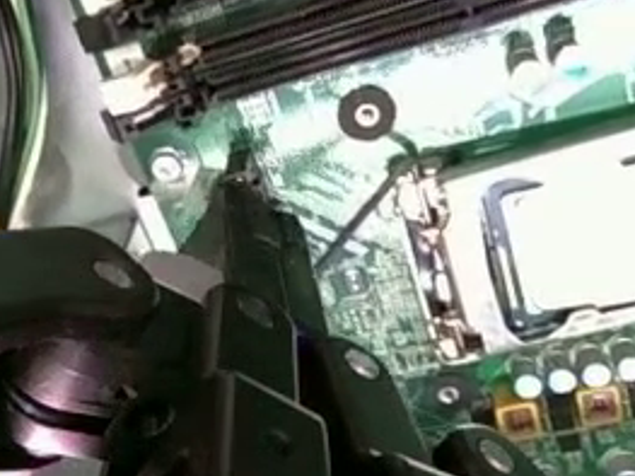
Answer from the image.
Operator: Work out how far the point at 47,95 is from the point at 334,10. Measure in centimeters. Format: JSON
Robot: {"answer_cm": 6.0}
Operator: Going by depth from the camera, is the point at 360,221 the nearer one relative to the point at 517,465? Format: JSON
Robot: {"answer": false}
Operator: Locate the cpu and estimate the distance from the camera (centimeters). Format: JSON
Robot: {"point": [587, 235], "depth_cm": 20.1}
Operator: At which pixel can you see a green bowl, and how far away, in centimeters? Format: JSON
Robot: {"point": null, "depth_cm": null}
